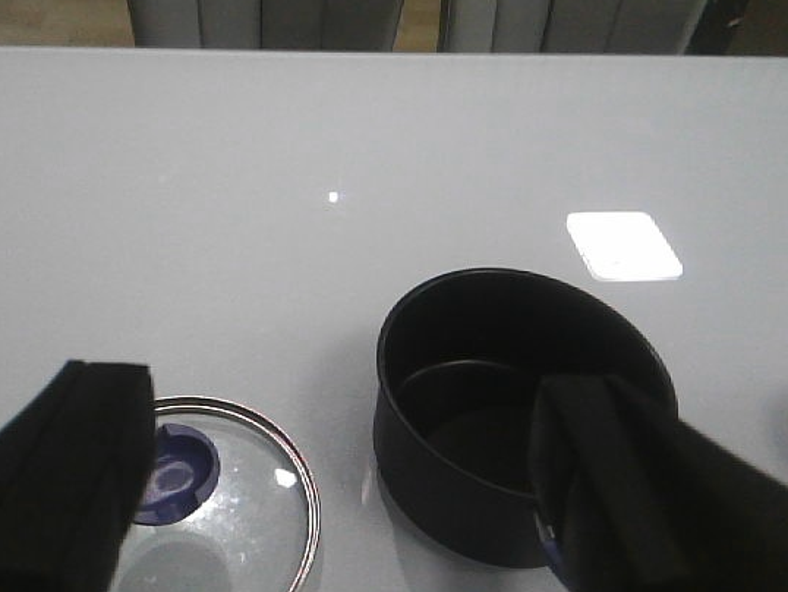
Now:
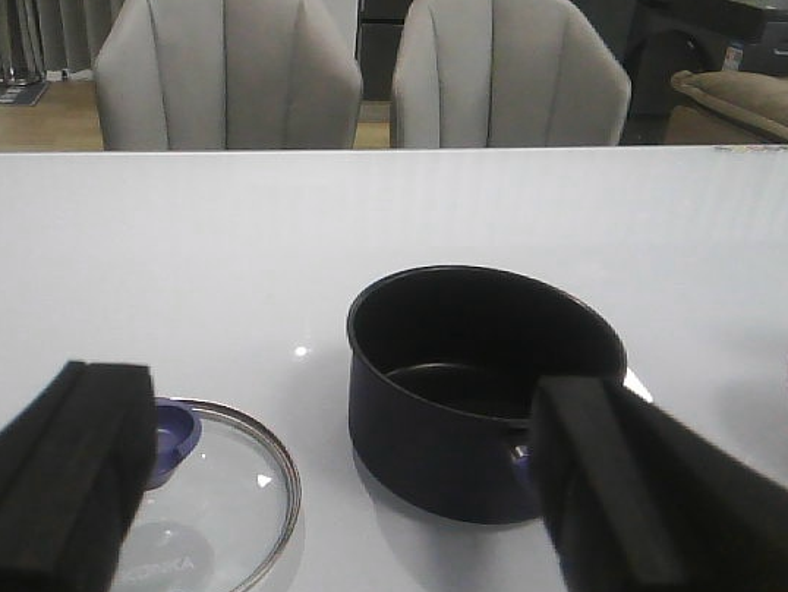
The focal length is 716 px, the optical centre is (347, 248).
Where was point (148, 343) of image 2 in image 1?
[169, 319]
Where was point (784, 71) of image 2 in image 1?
out of view
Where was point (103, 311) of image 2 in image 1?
[126, 271]
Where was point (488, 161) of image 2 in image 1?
[543, 73]
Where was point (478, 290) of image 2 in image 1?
[521, 299]
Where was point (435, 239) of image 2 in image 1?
[480, 185]
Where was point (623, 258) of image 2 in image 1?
[683, 218]
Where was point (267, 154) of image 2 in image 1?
[303, 58]
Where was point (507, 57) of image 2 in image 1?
out of view
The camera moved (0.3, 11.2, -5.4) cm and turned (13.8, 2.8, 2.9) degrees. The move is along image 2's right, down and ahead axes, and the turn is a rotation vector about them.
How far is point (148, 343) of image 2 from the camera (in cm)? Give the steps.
Match in image 1: (169, 319)
Lens distortion: small
Without the rotation = (169, 319) rotated by (-13.8, -2.8, -2.9) degrees = (128, 514)
Disparity in y = 514 - 343 = 171 px
Pixels from centre = 514 - 248 = 266 px
Depth = (focal length * move down - pixels from centre * move ahead) / disparity = (716 * 11.2 - 266 * (-5.4)) / 171 = (8019.2 - (-1436.4)) / 171 = 9455.6 / 171 = 55.3 cm
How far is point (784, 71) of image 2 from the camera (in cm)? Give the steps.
Match in image 1: out of view, so can't triangulate
Depth by eye ≈ 189.6 cm
